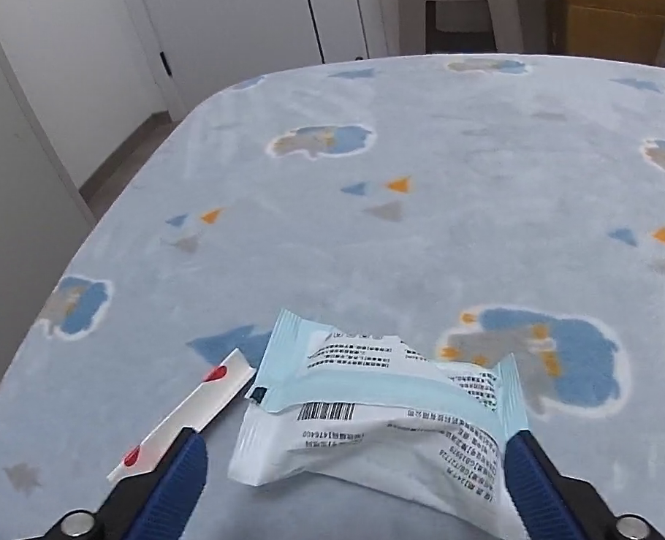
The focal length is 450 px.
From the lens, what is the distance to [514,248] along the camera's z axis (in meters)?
0.226

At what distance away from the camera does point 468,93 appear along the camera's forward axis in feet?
1.211

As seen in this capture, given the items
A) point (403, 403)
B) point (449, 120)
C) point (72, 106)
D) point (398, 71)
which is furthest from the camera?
point (72, 106)

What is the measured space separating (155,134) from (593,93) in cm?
168.4

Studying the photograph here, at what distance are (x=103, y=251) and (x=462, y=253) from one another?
0.258m

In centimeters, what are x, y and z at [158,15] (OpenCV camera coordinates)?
(-64.7, -95.5, 138.7)

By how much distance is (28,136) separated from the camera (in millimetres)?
638

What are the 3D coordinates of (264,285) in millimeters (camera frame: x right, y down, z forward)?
(-38, 8, 245)

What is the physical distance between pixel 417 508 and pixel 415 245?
141 mm

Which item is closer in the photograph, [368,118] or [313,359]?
[313,359]

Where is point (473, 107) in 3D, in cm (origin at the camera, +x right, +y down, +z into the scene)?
(11.6, -14.0, 34.8)

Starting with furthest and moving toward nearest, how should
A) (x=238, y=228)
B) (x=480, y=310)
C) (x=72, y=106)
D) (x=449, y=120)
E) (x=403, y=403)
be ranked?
1. (x=72, y=106)
2. (x=449, y=120)
3. (x=238, y=228)
4. (x=480, y=310)
5. (x=403, y=403)

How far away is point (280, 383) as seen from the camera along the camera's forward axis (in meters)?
0.161

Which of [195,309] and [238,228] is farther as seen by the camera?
[238,228]

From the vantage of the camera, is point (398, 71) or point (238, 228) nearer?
point (238, 228)

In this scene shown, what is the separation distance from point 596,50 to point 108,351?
3.656 ft

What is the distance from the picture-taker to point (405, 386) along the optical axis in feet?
0.475

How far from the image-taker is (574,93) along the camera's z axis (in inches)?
13.57

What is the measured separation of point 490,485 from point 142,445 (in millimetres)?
140

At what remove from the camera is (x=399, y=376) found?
0.149m

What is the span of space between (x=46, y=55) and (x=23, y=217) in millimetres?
859

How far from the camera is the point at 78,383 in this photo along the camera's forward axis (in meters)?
0.225

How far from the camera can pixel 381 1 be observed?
1.209 meters
